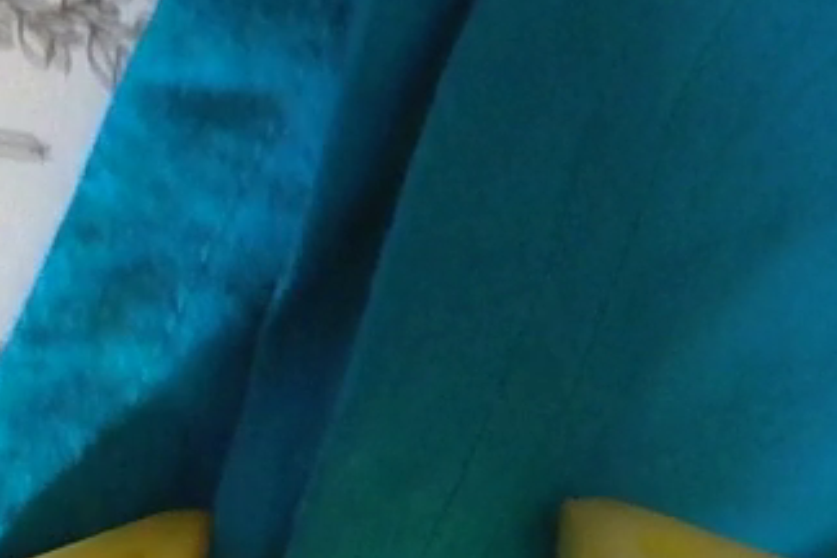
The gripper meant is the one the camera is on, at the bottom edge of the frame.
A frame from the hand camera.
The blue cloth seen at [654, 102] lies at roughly 86 millimeters from the camera.
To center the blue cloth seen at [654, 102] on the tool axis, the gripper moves 22 millimeters to the right and 41 millimeters up.
